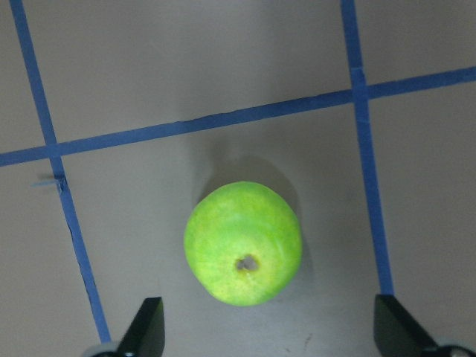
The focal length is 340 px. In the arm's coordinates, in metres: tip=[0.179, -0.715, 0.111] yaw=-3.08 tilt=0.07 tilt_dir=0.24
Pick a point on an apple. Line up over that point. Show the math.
Apple: pixel (243, 243)
Where the gripper would land: (266, 265)
Offset right in the picture: about -0.014 m
Offset up in the picture: about 0.014 m
Picture right, in the arm's axes = (cos(yaw), sin(yaw)) = (cos(-3.08), sin(-3.08)) = (-0.998, -0.062)
Picture up, in the arm's axes = (-sin(yaw), cos(yaw)) = (0.062, -0.998)
Move = offset right * picture right + offset up * picture up = -0.014 * (-0.998, -0.062) + 0.014 * (0.062, -0.998) = (0.015, -0.013) m
Goal = tip + move = (0.179, -0.715) + (0.015, -0.013) = (0.194, -0.728) m
Distance to move = sqrt(0.015^2 + (-0.013)^2) = 0.01985 m
Lined up to begin with (within 0.02 m)? 0.01985 < 0.02, so yes
